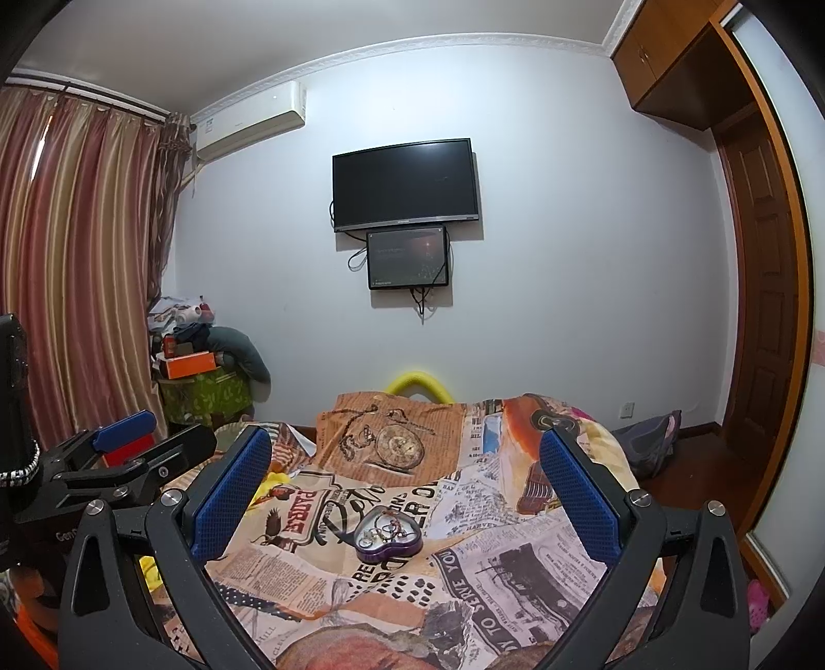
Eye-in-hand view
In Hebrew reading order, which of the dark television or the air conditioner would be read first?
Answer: The dark television.
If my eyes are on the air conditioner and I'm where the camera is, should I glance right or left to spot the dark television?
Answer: Right.
